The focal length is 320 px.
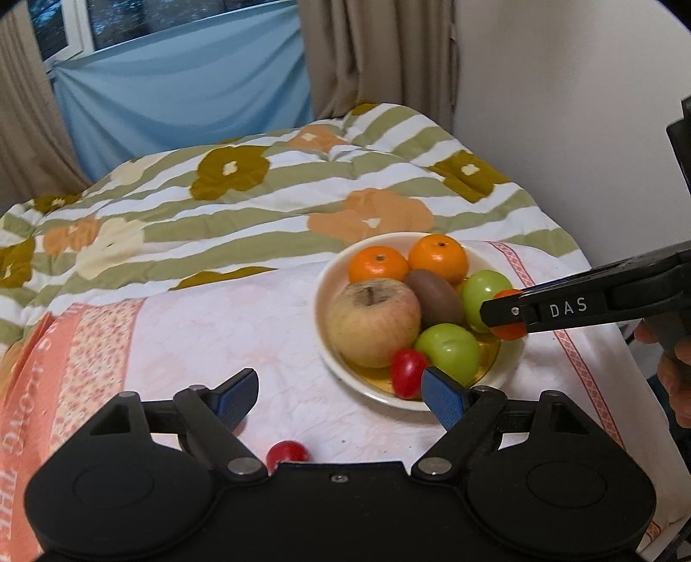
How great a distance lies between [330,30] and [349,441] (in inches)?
49.20

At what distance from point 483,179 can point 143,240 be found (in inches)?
35.65

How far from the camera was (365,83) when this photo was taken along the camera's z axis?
0.982 metres

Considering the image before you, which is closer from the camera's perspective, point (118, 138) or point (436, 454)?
point (436, 454)

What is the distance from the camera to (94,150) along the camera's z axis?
1.071 meters

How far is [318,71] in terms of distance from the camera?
1.010 meters

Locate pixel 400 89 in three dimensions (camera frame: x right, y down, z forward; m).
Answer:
(0.245, -0.861, 1.091)

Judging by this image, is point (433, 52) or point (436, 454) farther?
point (433, 52)

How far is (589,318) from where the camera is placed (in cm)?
10.8

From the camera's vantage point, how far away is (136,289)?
0.643 m

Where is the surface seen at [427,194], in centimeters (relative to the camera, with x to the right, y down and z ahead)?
(21.2, -26.0, 73.9)

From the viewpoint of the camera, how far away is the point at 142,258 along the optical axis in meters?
0.691

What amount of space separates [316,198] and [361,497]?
0.768 m

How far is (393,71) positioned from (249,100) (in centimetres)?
62.9

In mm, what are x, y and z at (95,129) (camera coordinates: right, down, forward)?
(-1131, -792, 1003)

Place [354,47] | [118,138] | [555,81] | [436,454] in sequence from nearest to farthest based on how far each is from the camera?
[436,454]
[555,81]
[354,47]
[118,138]

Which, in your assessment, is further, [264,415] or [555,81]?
[555,81]

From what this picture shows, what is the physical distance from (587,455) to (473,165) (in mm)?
937

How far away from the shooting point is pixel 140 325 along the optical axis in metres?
0.319

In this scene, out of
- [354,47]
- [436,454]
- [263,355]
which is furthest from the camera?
[354,47]

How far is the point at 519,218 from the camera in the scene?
632 mm

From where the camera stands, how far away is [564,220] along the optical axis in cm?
82.6

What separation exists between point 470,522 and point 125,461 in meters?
0.069
